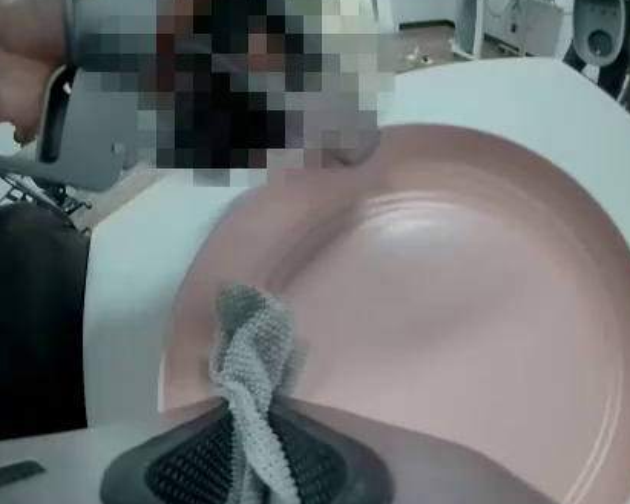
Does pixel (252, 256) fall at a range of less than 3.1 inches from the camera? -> No.
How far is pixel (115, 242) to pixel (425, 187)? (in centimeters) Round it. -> Straight line: 27 centimeters.
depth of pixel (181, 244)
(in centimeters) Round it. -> Estimated at 16 centimeters.
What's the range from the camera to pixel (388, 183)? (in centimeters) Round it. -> I'd say 15 centimeters.
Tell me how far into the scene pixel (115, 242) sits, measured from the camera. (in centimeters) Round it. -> 18 centimeters from the camera.
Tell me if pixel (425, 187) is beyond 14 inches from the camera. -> No.
